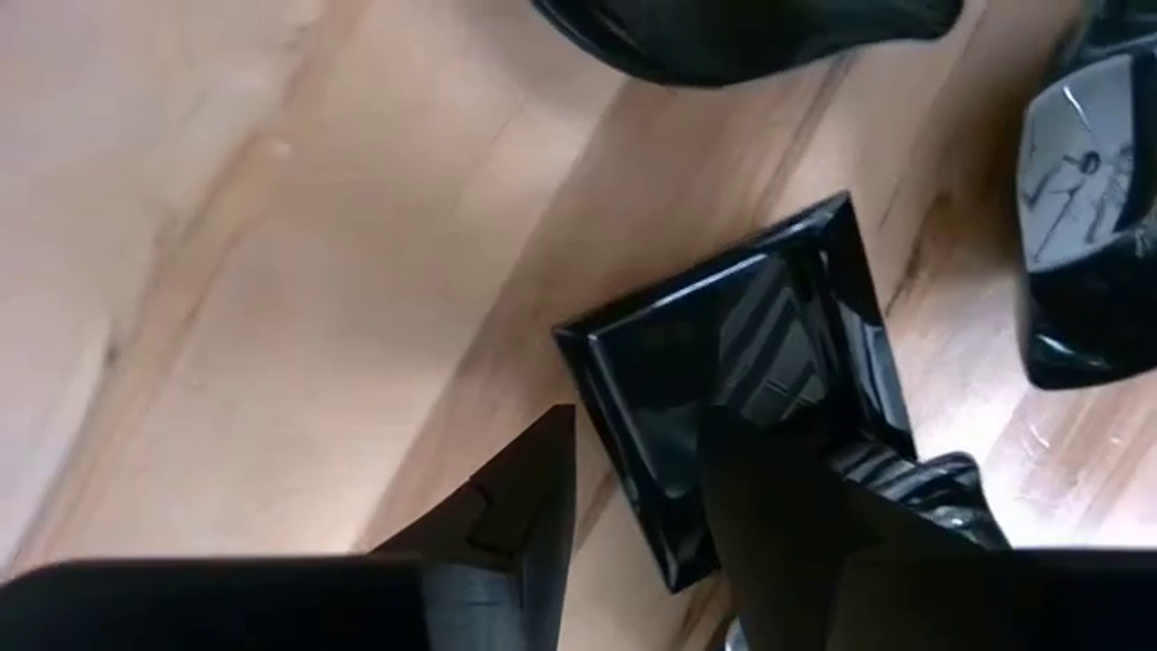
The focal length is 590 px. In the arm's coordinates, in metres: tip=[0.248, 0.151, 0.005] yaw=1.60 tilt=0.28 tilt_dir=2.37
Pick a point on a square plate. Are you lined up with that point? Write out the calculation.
Square plate: pixel (742, 362)
Where the gripper would land: (642, 423)
Error right in the picture: about 0.020 m
Error up in the picture: about 0.011 m
Picture right, in the arm's axes = (cos(yaw), sin(yaw)) = (cos(1.60), sin(1.60)) = (-0.029, 1.000)
Picture up, in the arm's axes = (-sin(yaw), cos(yaw)) = (-1.000, -0.029)
Move = error right * picture right + error up * picture up = 0.020 * (-0.029, 1.000) + 0.011 * (-1.000, -0.029) = (-0.012, 0.020) m
New position = tip + move = (0.248, 0.151) + (-0.012, 0.020) = (0.236, 0.171) m
Distance to move = sqrt((-0.012)^2 + 0.020^2) = 0.023 m
Lined up (within 0.02 m)? 0.023 >= 0.02, so no
